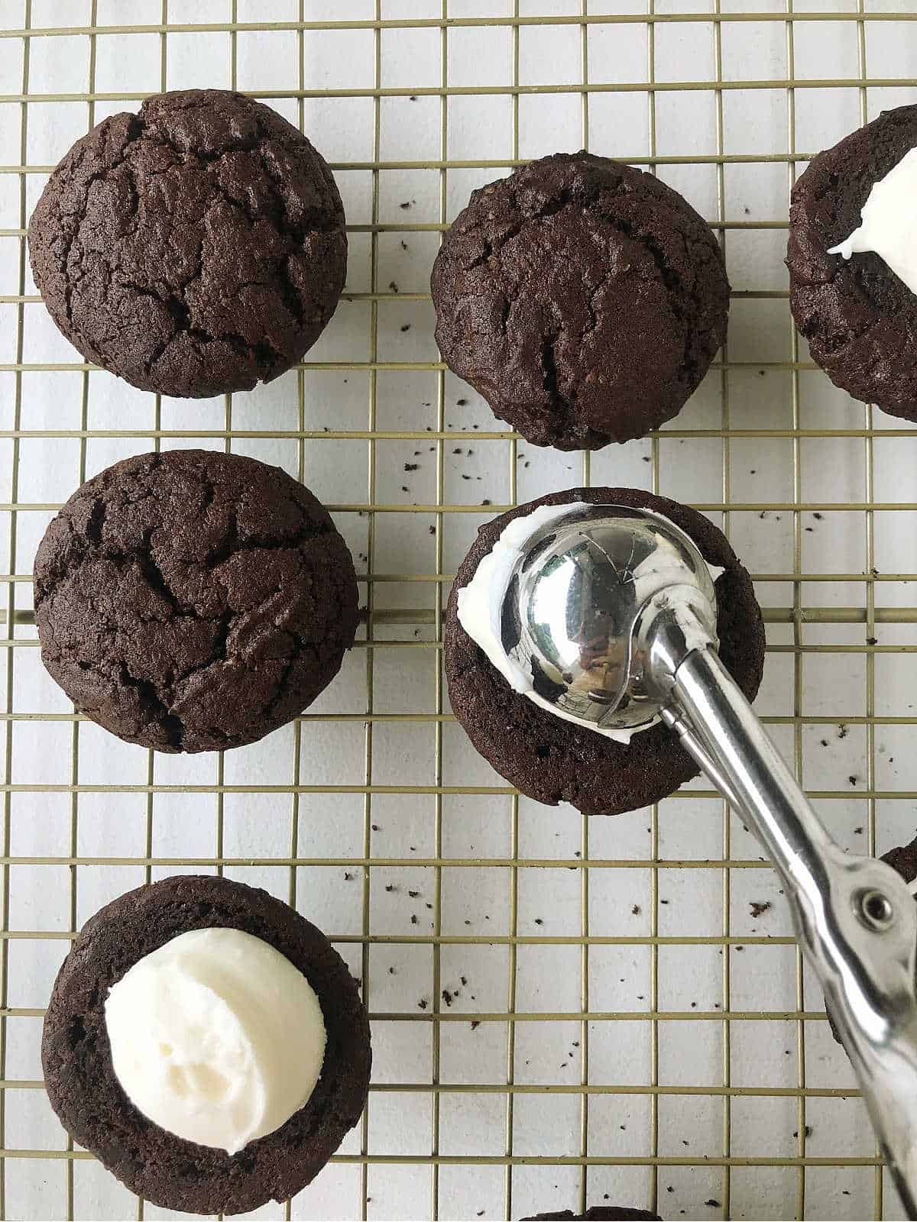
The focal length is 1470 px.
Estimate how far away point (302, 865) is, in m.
0.29
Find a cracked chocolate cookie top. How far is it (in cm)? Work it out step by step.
Location: (193, 599)
Opposite edges: (37, 599), (354, 599)
Size in the image = 354 - 37 = 317 px
Actual size ≈ 5.9 cm
Distance from the camera = focal length * actual size / size in the image = 1470 * 5.9 / 317 = 27.4 cm
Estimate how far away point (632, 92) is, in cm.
30.3
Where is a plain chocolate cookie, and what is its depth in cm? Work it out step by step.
Location: (562, 742)
Opposite edges: (501, 774), (731, 549)
Size in the image = sqrt((731 - 501)^2 + (774 - 549)^2) = 322 px
Actual size ≈ 5.9 cm
Distance from the camera = focal length * actual size / size in the image = 1470 * 5.9 / 322 = 26.9 cm
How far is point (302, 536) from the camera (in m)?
0.28
